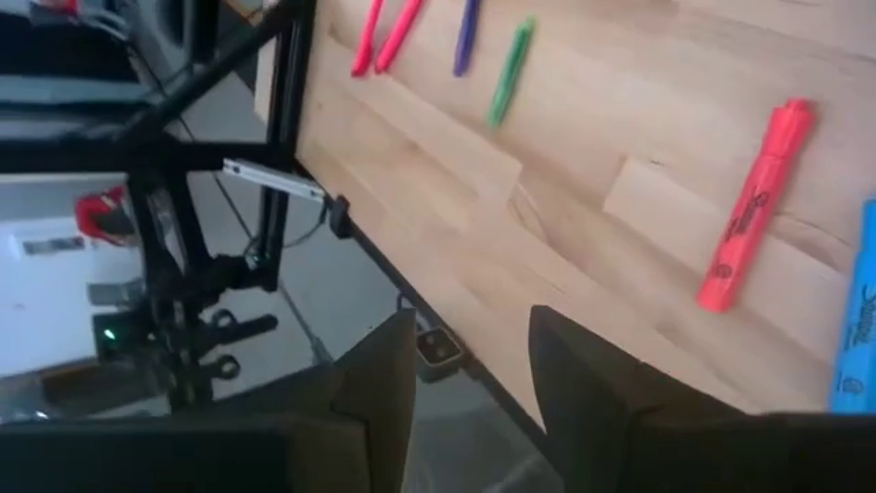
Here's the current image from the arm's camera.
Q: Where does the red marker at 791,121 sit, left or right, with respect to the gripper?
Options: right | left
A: right
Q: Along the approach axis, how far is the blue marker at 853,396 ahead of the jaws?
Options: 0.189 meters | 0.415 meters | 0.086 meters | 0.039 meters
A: 0.086 meters
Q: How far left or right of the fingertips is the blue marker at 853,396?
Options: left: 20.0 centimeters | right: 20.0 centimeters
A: right: 20.0 centimeters
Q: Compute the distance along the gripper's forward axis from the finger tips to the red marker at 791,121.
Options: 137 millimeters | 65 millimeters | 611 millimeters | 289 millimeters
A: 137 millimeters
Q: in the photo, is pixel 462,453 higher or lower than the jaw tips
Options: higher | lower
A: lower
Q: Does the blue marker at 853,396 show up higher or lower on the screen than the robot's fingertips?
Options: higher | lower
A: lower
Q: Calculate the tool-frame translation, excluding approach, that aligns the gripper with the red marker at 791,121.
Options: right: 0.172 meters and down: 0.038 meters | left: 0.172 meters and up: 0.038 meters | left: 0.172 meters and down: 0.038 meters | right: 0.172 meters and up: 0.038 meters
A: right: 0.172 meters and up: 0.038 meters
